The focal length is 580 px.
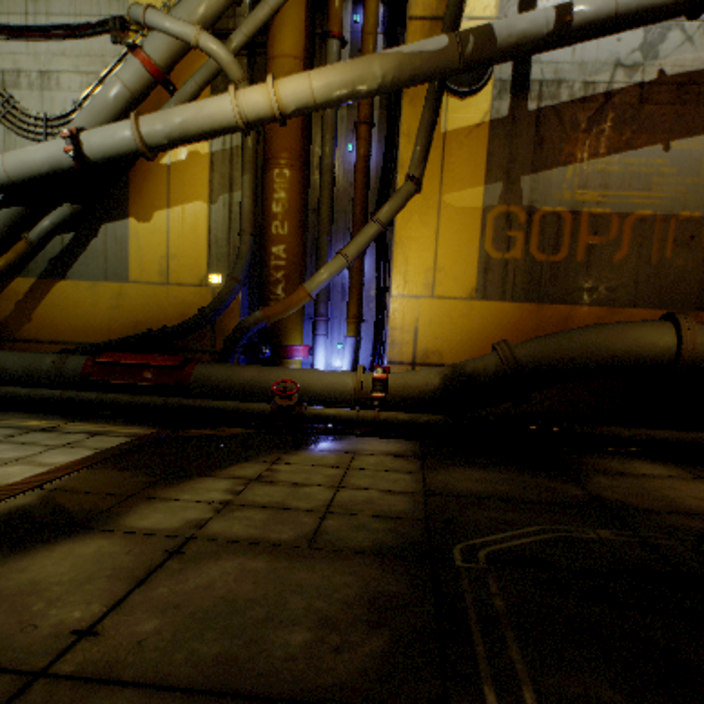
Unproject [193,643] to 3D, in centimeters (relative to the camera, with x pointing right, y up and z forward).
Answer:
(-66, -122, 230)

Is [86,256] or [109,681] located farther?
[86,256]

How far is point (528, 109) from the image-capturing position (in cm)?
911

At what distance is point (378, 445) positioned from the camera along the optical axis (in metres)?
7.00

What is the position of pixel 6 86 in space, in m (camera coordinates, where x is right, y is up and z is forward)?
(-5.52, 4.16, 9.92)

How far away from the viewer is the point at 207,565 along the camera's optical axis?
10.2 feet

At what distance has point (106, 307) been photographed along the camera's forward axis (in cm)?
983

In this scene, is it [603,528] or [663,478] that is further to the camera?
[663,478]

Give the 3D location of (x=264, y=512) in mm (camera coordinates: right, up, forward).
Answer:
(-638, -1184, 4112)

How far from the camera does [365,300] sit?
9.85 meters

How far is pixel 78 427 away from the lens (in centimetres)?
715

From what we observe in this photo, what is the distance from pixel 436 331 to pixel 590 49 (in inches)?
180

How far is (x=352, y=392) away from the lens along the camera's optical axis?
816 centimetres

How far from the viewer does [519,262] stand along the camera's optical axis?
30.0 ft

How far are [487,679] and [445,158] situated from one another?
8.28 meters

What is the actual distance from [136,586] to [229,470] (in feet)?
8.22

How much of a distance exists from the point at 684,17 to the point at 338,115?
493cm

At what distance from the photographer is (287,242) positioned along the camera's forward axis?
365 inches

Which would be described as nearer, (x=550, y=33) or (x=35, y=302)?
(x=550, y=33)

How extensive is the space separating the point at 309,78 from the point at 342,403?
4351 mm

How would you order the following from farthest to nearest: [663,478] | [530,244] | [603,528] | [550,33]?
1. [530,244]
2. [550,33]
3. [663,478]
4. [603,528]

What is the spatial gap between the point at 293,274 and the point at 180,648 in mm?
7452

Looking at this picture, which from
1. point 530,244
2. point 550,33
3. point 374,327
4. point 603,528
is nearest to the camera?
point 603,528
